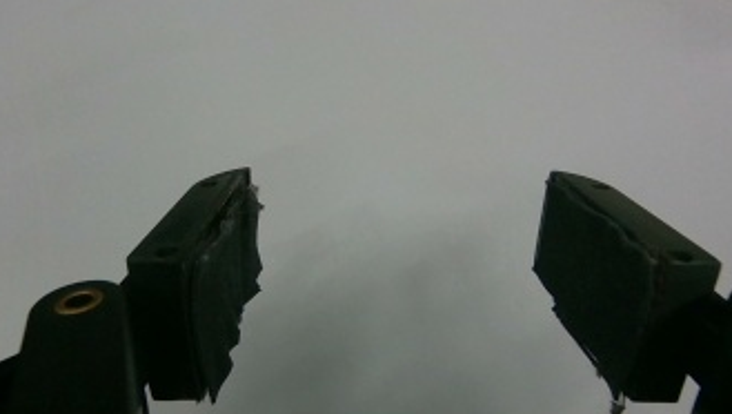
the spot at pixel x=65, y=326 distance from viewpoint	62 millimeters.
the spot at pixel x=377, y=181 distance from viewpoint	207 millimeters.
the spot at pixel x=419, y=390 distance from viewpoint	165 millimeters.
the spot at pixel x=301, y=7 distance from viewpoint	265 millimeters.
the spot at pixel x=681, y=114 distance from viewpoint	228 millimeters.
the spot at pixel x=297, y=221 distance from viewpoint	197 millimeters.
